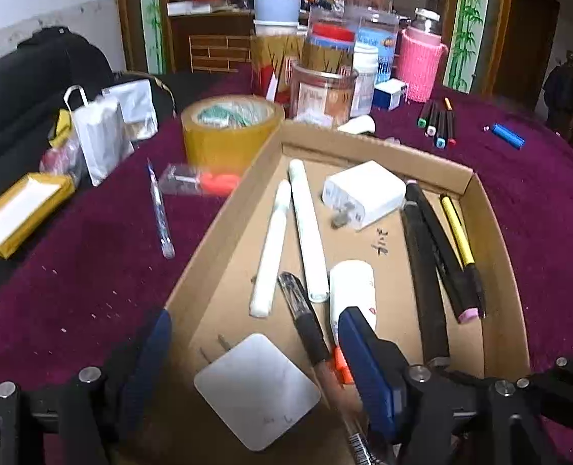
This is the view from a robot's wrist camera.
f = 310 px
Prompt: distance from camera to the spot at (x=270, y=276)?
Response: It's about 201 millimetres away.

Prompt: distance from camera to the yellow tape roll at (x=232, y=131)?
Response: It's about 271 millimetres away.

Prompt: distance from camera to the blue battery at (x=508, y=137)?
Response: It's about 465 millimetres away.

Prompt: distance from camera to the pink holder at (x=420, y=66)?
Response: It's about 480 millimetres away.

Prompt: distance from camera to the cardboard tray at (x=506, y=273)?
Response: It's about 185 millimetres away.

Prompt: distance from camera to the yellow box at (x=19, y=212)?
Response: It's about 619 millimetres away.

